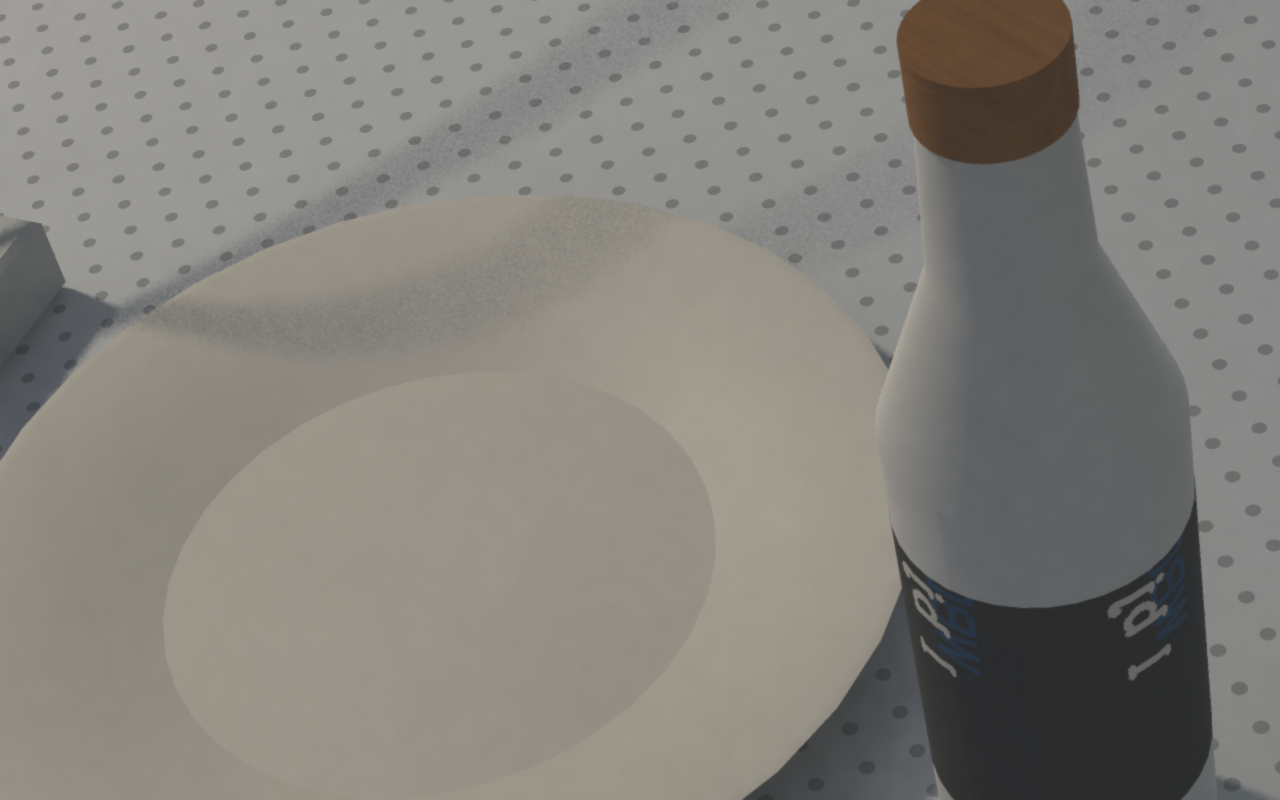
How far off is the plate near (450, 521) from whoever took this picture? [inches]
30.9
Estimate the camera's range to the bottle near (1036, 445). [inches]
22.2
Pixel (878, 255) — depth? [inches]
32.8
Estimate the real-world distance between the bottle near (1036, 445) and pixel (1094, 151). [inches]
11.8
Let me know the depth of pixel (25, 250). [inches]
34.0
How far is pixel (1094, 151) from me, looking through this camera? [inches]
33.4
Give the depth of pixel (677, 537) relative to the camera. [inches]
30.2
